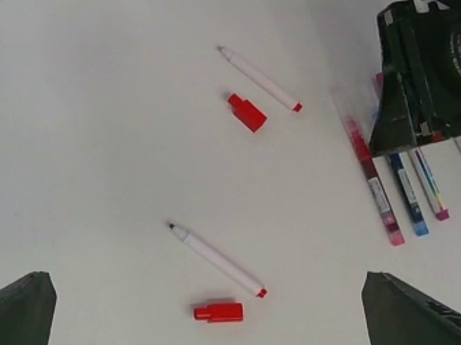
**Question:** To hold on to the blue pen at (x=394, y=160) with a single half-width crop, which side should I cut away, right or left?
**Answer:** Left

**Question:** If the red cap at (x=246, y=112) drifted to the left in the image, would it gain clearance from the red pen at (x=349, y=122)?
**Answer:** Yes

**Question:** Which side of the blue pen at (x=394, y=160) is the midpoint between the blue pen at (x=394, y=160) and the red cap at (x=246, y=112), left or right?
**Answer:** Left

